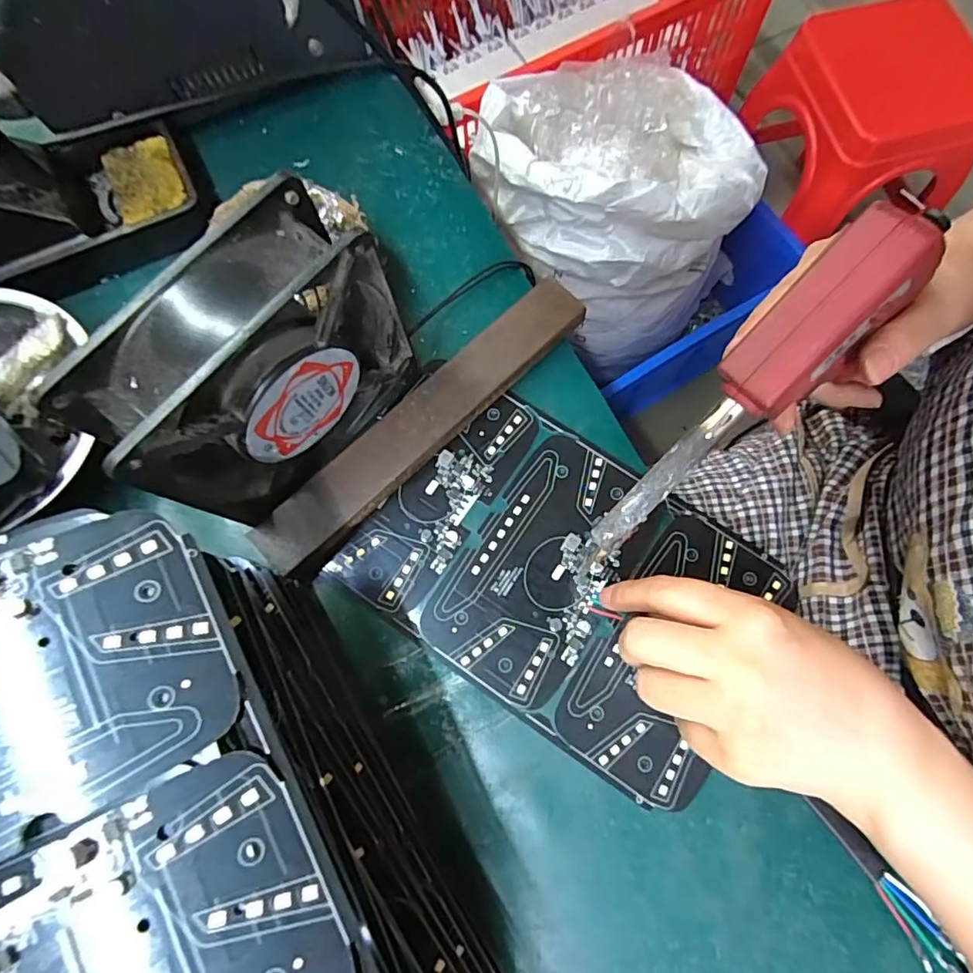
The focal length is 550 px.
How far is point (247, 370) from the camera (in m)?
0.213
